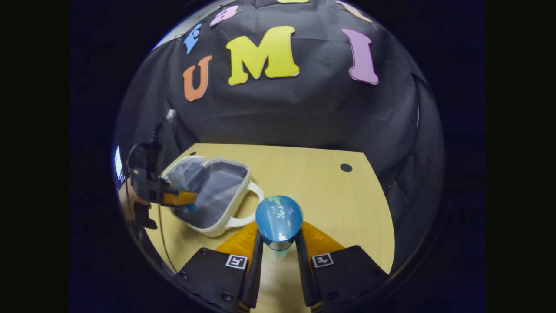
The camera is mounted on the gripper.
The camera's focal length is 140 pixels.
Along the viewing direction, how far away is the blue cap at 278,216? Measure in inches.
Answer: 3.9 inches, roughly.
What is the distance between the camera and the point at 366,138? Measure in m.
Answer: It's about 0.600 metres away.
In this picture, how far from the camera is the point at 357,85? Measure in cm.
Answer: I'd say 44.5 centimetres.
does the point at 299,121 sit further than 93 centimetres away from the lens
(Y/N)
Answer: N
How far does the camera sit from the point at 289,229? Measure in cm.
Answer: I'd estimate 9.3 centimetres.
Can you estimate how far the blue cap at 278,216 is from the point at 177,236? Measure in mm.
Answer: Around 411 millimetres.
